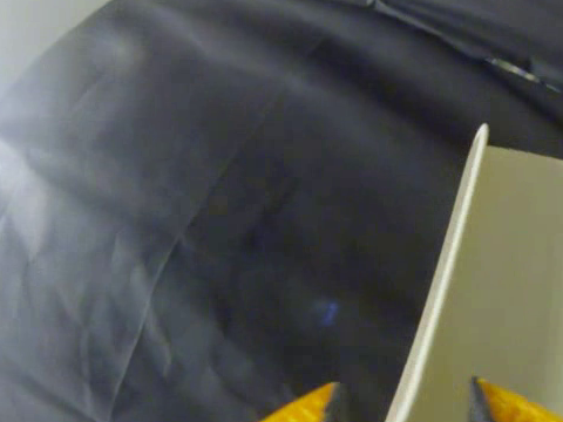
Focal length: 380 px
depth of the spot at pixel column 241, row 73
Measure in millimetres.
Looks like 703 millimetres.
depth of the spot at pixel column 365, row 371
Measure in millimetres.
Looks like 528 millimetres.
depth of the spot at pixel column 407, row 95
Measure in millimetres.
Looks like 685 millimetres.
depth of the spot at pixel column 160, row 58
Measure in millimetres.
Looks like 737 millimetres.
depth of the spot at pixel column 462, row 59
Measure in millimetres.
Looks like 694 millimetres.
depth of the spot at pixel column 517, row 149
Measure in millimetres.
Looks like 636 millimetres.
